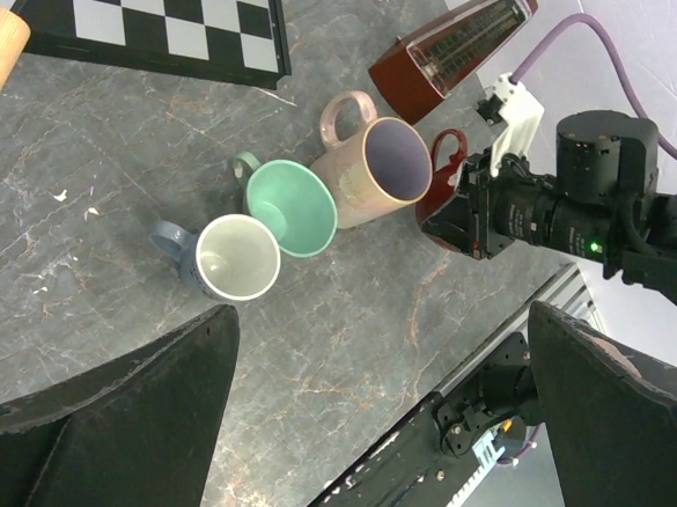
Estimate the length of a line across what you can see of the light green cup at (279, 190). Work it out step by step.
Physical size: about 11.4 cm
Edge pixels: (245, 151), (327, 244)
Apparent size = sqrt((327 - 245)^2 + (244 - 151)^2) = 124 px
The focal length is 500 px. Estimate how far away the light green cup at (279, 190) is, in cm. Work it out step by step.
Distance = focal length * physical size / apparent size = 500 * 11.4 / 124 = 46.0 cm
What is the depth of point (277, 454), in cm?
47.2
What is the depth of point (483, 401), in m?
0.627
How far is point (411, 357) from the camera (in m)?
0.594
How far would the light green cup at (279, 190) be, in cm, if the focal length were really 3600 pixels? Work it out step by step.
Distance = focal length * physical size / apparent size = 3600 * 11.4 / 124 = 331.0 cm
